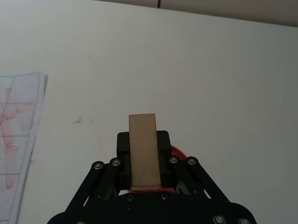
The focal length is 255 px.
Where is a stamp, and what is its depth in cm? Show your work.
Pixel: (143, 150)
Edge pixels: (130, 153), (157, 151)
Span in the image = √((157 − 130)² + (153 − 151)²) = 27 px
True span ≈ 1.6 cm
Depth = focal length × true span ÷ span in the image = 255 × 1.6 ÷ 27 = 15.1 cm
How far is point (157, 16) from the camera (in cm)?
37.9
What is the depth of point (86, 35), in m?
0.346
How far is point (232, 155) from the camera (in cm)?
26.7
